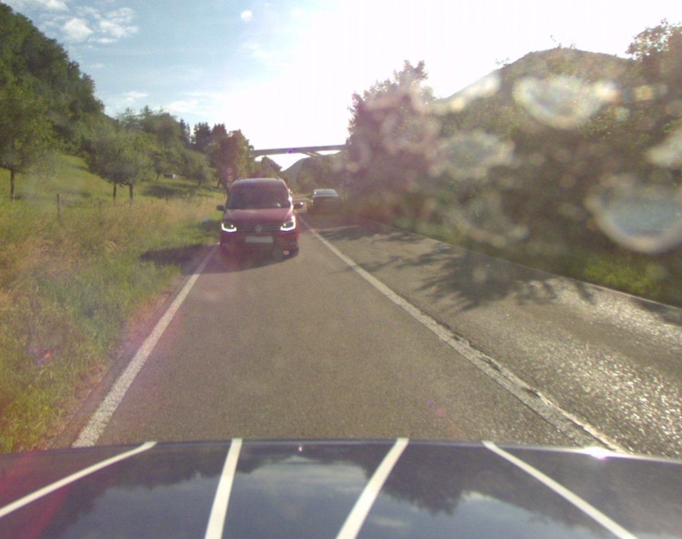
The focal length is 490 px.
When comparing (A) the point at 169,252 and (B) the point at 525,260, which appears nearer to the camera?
(B) the point at 525,260

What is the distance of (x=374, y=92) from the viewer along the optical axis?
28.6 meters

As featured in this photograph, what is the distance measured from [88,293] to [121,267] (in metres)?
2.41

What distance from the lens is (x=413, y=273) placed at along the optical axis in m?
9.59

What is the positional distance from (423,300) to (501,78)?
16.1m

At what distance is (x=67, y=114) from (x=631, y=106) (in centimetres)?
5502

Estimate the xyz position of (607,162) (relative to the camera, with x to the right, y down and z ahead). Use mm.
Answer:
(6779, -2934, 14415)

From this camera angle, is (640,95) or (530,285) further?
(640,95)

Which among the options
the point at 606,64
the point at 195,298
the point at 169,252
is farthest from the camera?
the point at 606,64

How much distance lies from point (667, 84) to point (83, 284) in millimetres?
17485

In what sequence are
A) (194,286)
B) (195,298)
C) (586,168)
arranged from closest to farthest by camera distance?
(195,298), (194,286), (586,168)

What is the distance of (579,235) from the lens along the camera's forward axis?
12.0m

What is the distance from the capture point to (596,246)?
12.5m

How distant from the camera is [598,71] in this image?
18.9 meters

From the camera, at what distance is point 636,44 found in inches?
626

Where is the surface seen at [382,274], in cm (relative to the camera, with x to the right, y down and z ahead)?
(64, 5, 947)

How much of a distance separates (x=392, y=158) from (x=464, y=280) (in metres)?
17.1

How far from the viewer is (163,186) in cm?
5431

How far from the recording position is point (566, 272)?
924 centimetres

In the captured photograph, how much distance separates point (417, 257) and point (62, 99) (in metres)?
56.6

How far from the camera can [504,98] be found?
22.3m

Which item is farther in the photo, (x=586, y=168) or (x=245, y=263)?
(x=586, y=168)

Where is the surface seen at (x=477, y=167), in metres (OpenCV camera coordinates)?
(6.26, -5.05, 25.20)
